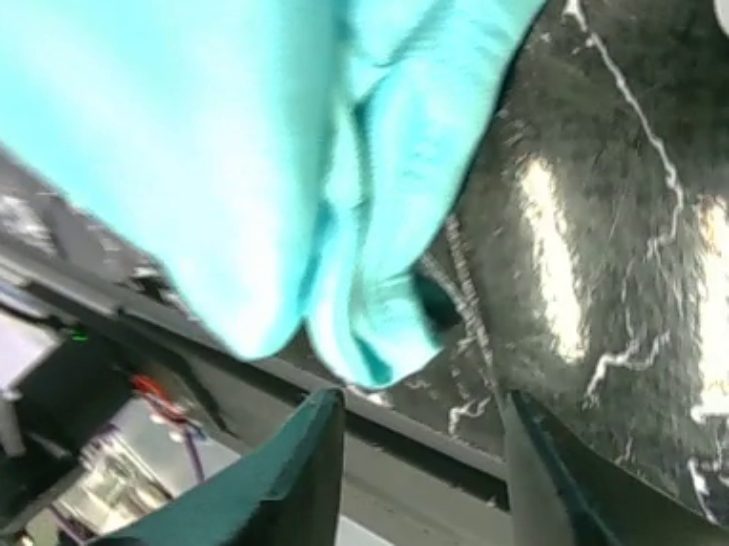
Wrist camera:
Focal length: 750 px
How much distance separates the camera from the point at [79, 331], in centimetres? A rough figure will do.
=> 52 centimetres
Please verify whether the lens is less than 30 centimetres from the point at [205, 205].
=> yes
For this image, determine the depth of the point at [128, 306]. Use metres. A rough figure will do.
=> 0.45 metres
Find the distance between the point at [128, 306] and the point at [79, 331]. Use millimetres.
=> 88 millimetres
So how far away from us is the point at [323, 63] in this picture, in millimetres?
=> 150 millimetres
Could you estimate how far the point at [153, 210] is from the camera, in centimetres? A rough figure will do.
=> 23 centimetres
